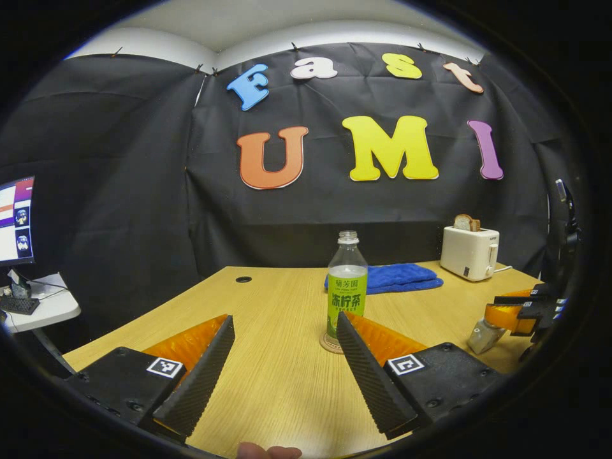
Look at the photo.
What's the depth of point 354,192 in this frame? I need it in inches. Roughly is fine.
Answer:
29 in from the camera.
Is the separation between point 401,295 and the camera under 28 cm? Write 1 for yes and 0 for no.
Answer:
0
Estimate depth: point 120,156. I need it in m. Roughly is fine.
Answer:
0.54 m or so.
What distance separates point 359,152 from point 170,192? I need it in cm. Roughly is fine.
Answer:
My estimate is 83 cm.
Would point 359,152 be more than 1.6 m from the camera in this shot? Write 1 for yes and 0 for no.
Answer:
0
